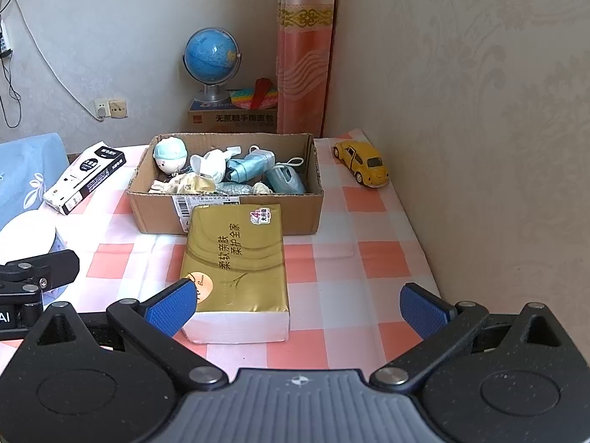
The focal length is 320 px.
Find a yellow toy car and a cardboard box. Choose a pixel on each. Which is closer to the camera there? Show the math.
Yellow toy car: pixel (361, 157), depth: about 46.8 cm
Cardboard box: pixel (156, 213), depth: about 34.2 cm
Comparison: 34.2 < 46.8
Closer to the camera: cardboard box
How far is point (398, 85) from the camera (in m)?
0.444
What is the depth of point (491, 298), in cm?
25.0
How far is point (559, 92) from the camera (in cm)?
16.1
